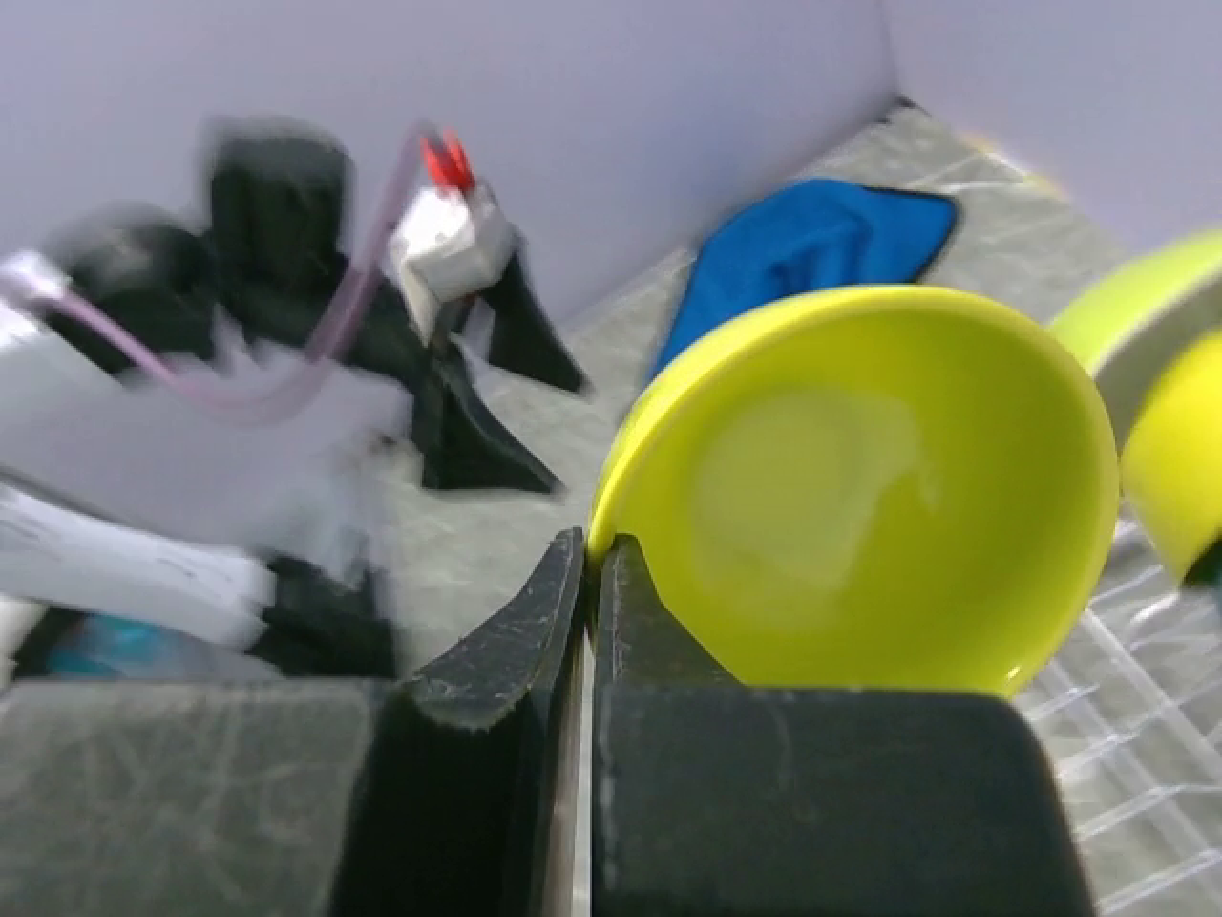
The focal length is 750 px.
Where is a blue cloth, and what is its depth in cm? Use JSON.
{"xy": [825, 234], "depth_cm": 68.1}
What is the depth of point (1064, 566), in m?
0.15
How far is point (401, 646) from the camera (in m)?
0.72
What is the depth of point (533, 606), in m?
0.10
